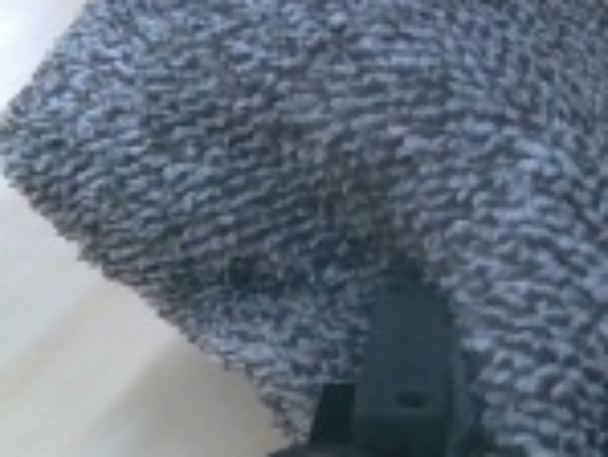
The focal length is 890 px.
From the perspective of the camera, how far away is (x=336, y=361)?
10.3 centimetres

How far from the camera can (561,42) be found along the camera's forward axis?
10.0 centimetres

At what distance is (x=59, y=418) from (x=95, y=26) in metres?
0.10

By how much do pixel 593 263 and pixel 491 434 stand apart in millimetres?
20

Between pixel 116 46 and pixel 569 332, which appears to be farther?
pixel 116 46

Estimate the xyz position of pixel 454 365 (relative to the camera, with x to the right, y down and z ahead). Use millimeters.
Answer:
(14, 13, 81)

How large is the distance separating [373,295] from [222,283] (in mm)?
20

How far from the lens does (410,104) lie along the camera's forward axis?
0.09 meters

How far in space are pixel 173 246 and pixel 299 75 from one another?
2.6 centimetres

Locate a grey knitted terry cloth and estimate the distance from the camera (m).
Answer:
[397,181], 0.091 m

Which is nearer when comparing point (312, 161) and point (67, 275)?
point (312, 161)

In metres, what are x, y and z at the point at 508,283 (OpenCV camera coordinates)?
(0.020, 0.005, 0.084)

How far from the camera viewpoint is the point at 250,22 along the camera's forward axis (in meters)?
0.10

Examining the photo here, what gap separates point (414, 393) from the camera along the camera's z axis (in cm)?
7.5

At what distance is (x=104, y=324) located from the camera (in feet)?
0.62

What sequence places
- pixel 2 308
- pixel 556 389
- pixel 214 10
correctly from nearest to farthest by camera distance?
pixel 556 389, pixel 214 10, pixel 2 308

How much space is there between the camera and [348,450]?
0.07 metres

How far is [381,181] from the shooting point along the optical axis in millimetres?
92
